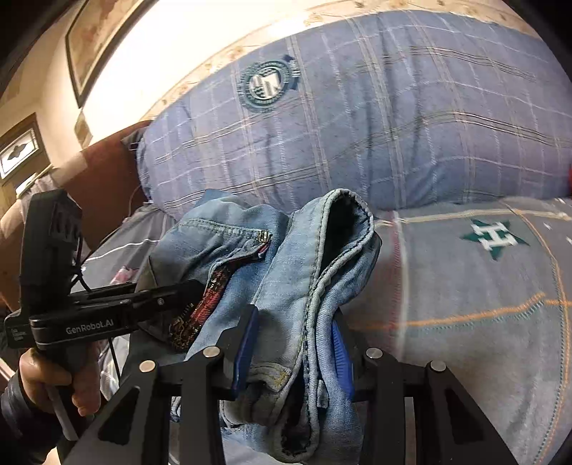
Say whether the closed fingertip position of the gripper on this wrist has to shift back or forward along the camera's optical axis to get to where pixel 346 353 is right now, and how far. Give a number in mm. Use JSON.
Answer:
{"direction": "back", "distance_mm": 50}

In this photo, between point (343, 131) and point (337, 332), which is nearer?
point (337, 332)

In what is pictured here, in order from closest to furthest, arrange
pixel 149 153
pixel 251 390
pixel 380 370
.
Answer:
pixel 380 370 → pixel 251 390 → pixel 149 153

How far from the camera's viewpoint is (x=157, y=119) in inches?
22.03

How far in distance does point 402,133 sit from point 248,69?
1.242ft

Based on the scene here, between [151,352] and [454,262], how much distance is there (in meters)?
0.32

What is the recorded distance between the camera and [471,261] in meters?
0.20

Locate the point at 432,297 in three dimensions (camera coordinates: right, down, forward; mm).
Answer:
(150, 49, 192)

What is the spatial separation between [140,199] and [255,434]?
94.2 cm

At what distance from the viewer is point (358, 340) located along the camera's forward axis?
88 millimetres

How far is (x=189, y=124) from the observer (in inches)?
19.62

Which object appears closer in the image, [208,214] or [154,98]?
[208,214]

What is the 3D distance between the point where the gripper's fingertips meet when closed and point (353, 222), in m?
0.07

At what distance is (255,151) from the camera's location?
0.46 metres

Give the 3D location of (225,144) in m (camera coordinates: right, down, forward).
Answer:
(-0.157, -0.259, 0.478)

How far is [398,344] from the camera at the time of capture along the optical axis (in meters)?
0.17

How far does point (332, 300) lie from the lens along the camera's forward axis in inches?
4.47

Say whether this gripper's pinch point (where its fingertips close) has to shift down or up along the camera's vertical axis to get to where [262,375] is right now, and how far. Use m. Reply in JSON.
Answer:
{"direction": "down", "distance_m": 0.023}

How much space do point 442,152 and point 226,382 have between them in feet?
1.46

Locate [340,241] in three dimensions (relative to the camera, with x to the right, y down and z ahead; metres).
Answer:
(0.034, -0.006, 0.144)

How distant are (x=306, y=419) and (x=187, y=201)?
2.077 feet

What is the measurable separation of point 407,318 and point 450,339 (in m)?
0.05

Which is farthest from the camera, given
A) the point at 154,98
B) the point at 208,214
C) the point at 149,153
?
the point at 154,98

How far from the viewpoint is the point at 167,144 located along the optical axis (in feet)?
1.81

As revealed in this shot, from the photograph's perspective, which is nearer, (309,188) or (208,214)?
(208,214)

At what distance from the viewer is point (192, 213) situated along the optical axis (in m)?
0.19

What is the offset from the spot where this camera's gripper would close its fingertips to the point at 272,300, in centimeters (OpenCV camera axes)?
(-1.1, -0.7, -0.3)
